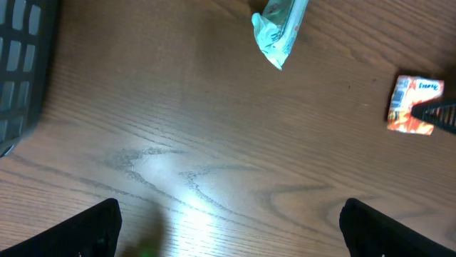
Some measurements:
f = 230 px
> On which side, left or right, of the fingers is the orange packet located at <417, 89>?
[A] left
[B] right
B
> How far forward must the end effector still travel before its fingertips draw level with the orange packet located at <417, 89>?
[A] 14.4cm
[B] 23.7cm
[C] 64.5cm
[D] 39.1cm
B
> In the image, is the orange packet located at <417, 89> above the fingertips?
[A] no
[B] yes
B
